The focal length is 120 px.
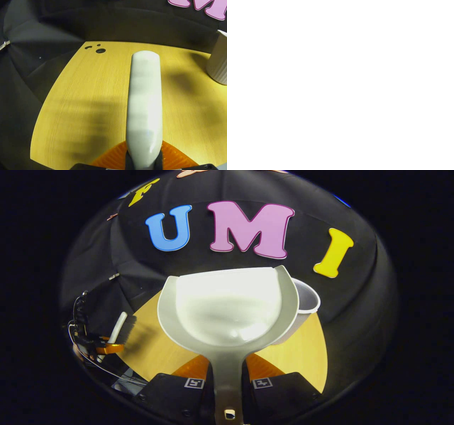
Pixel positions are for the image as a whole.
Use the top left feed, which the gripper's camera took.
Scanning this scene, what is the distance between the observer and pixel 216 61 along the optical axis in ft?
1.130

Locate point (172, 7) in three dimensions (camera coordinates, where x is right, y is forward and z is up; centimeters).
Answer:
(23.6, 36.6, 41.3)

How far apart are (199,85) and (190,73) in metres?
0.084

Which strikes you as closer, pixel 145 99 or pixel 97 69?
pixel 145 99

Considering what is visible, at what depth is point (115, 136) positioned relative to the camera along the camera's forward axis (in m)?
0.272

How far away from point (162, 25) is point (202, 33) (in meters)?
0.235

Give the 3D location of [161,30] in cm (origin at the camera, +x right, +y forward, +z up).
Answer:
(23.1, 50.9, 32.4)

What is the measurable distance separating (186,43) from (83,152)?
740 mm

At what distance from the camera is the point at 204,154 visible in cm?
18.4

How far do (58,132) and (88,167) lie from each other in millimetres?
271

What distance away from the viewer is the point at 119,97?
0.362 meters

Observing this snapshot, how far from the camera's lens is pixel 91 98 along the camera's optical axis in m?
0.367

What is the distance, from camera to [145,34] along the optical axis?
556mm

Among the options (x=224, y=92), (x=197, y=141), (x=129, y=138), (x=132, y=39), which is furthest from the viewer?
(x=132, y=39)

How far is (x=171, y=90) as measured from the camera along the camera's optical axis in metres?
0.368

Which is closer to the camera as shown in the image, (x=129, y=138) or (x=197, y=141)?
(x=129, y=138)

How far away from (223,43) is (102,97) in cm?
52.5

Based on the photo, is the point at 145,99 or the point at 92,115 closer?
the point at 145,99

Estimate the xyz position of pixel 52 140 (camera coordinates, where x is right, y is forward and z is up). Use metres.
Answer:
(-0.189, 0.269, -0.171)

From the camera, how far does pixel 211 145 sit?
7.70 inches

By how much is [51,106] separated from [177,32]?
682 millimetres

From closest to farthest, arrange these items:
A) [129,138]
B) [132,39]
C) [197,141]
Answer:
[129,138]
[197,141]
[132,39]

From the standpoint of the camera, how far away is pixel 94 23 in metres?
0.529
